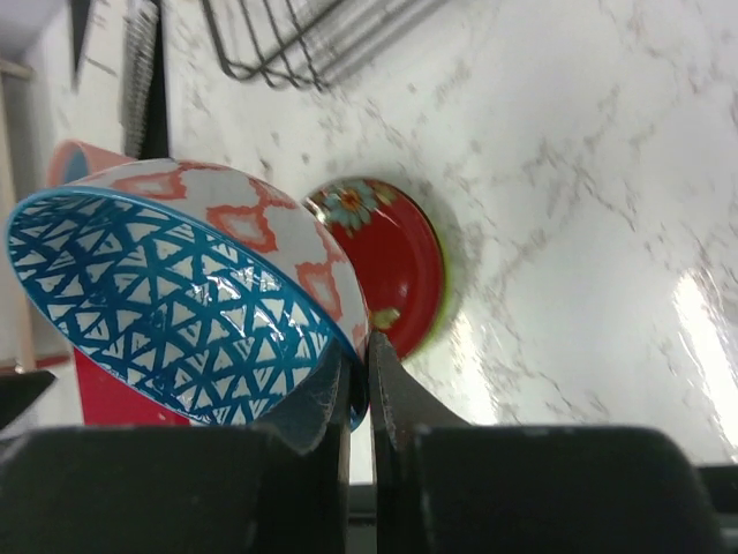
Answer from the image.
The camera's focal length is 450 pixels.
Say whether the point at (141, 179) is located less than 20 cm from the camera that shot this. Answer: Yes.
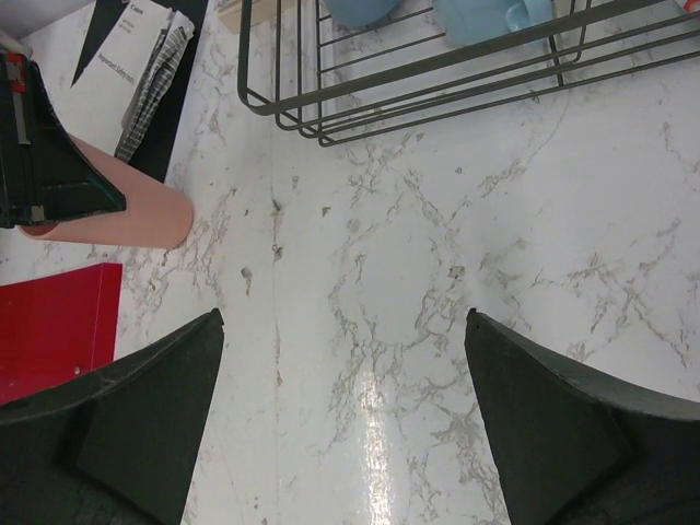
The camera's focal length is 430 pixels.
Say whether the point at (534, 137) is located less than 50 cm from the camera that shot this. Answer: Yes.
